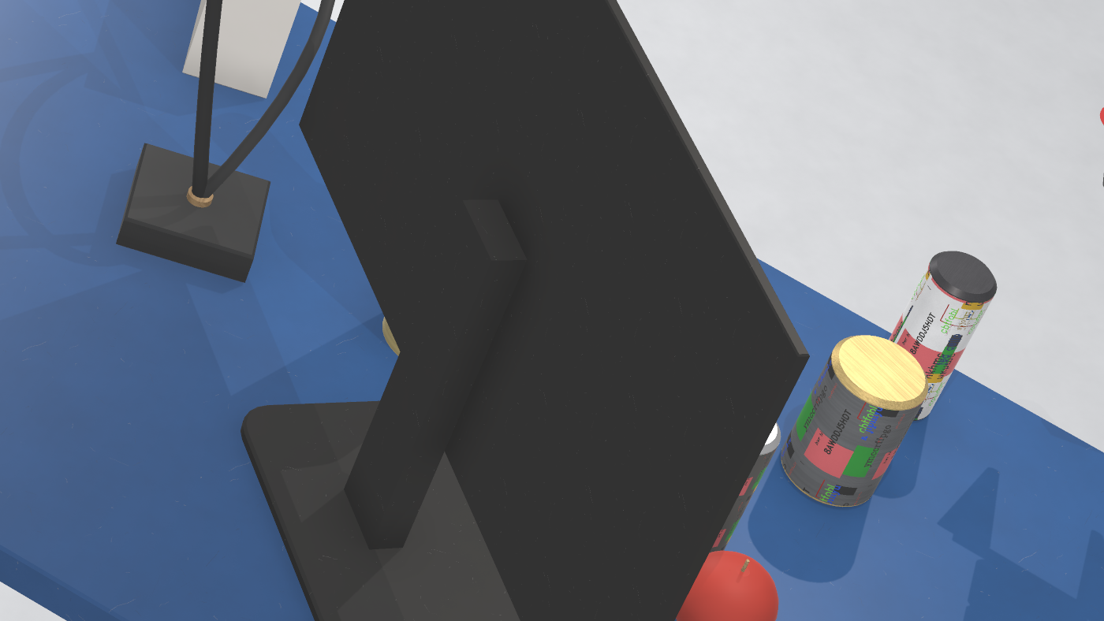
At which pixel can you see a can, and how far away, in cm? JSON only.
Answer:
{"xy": [944, 317], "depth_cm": 266.5}

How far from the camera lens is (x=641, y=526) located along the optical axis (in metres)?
2.165

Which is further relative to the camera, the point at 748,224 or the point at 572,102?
the point at 748,224

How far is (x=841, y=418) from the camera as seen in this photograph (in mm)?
2588

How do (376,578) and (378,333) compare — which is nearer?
(376,578)

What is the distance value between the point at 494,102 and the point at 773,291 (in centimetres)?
34.9

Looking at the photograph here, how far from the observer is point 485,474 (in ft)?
7.699

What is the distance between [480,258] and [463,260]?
2.5 cm

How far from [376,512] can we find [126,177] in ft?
1.228

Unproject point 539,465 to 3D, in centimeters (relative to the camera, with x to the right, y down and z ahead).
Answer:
(-0.8, 9.7, 227.9)

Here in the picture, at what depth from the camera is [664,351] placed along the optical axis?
2136 millimetres

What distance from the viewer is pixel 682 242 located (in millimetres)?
2114

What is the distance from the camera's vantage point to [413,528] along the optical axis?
247.2 centimetres

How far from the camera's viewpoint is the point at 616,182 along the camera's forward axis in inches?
85.95

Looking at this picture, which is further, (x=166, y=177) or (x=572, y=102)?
(x=166, y=177)

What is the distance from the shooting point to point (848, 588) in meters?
2.584

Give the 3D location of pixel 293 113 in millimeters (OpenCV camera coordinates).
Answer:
(-196, -150, 2771)

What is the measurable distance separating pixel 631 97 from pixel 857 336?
50.2 cm
